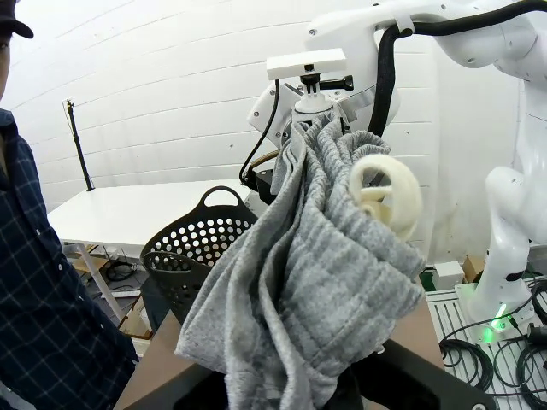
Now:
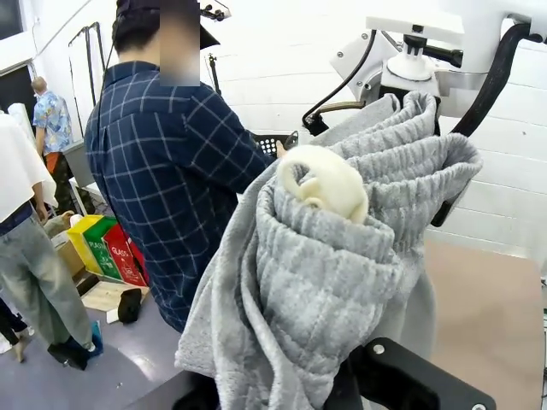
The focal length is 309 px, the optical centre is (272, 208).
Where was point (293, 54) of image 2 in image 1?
[147, 93]
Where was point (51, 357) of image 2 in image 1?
out of view
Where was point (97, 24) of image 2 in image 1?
out of view
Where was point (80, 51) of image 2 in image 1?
out of view
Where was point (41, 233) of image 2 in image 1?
out of view
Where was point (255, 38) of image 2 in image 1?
[111, 80]
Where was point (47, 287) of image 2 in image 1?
out of view
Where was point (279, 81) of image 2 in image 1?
[135, 122]
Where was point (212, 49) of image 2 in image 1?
[72, 97]
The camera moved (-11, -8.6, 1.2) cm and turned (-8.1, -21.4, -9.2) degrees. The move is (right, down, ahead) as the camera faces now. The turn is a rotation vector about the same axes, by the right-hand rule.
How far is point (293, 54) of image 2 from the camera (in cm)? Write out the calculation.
Match in image 1: (147, 93)
Lens distortion: too large to triangulate
Depth ≈ 172.8 cm
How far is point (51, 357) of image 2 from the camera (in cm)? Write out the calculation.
Match in image 1: out of view, so can't triangulate
Depth ≈ 153.2 cm
